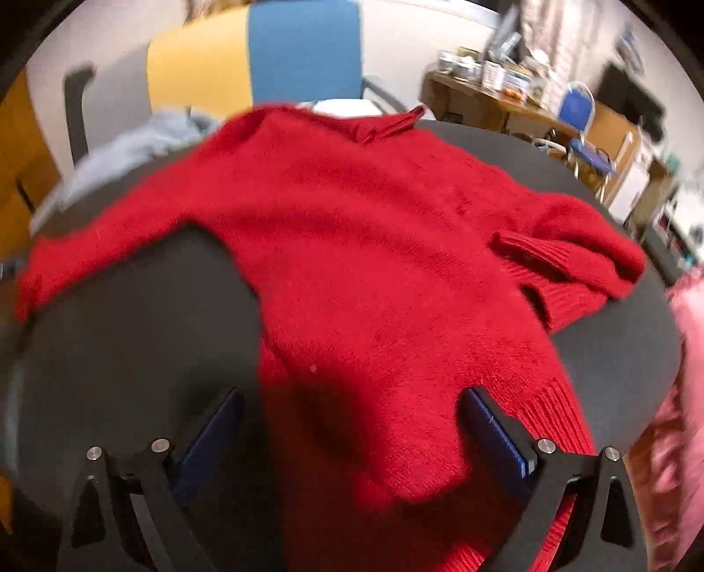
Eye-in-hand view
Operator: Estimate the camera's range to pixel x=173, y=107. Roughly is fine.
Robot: About 0.59 m.
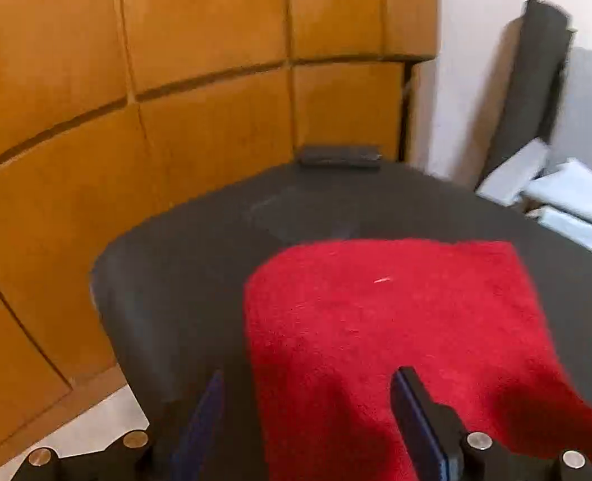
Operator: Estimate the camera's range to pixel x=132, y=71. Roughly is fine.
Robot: About 0.55 m.
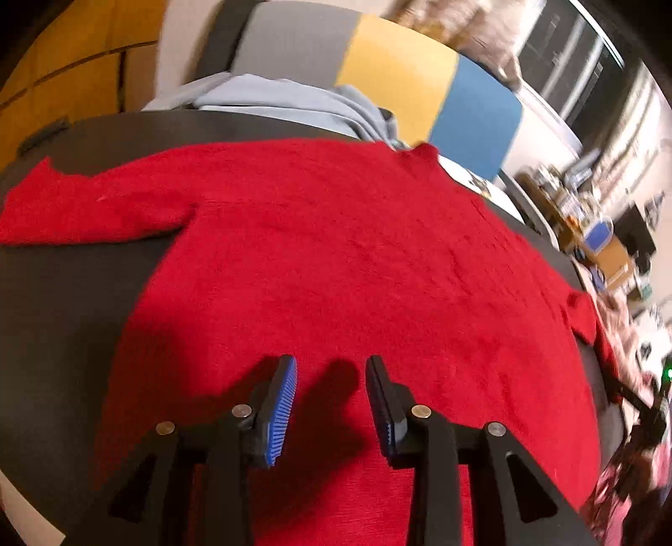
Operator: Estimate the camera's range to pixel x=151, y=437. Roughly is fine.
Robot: About 0.06 m.
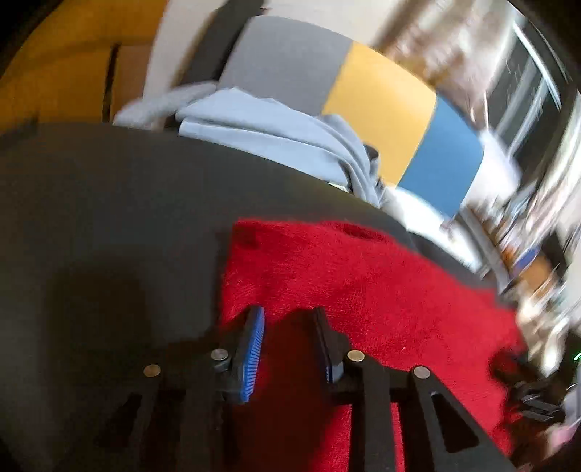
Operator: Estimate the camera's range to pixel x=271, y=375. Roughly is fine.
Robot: About 0.10 m.
